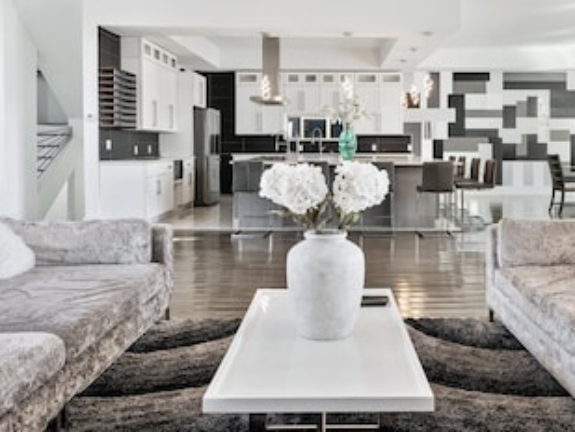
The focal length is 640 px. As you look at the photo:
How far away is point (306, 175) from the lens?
2307 mm

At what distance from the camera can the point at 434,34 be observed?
7964 millimetres

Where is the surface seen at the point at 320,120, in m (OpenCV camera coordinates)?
(0.64, -1.80, 11.90)

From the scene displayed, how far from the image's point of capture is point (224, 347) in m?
3.41

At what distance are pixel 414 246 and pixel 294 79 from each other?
19.9 ft

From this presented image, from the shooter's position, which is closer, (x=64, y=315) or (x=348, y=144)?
(x=64, y=315)

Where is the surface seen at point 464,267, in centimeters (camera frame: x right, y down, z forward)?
(151, 43, 544)

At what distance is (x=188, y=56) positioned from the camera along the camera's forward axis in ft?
34.0

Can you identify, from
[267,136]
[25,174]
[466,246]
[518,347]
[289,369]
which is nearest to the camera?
[289,369]

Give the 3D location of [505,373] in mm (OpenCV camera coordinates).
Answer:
(1006, 719, 2969)

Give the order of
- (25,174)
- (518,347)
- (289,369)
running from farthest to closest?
(25,174) > (518,347) > (289,369)

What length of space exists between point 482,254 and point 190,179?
6.14m

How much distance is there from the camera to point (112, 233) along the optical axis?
3698 millimetres

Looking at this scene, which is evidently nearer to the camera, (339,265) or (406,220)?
(339,265)

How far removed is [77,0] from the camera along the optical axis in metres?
7.60

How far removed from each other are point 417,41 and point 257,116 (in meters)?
4.37

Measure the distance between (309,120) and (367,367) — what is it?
33.2 ft

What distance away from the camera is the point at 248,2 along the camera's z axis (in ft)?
24.8

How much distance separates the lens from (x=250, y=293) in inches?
184

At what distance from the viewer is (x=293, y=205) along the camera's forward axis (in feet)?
7.61

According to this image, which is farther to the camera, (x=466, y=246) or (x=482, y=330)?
(x=466, y=246)

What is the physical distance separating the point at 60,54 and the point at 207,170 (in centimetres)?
349

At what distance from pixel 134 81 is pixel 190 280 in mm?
4311
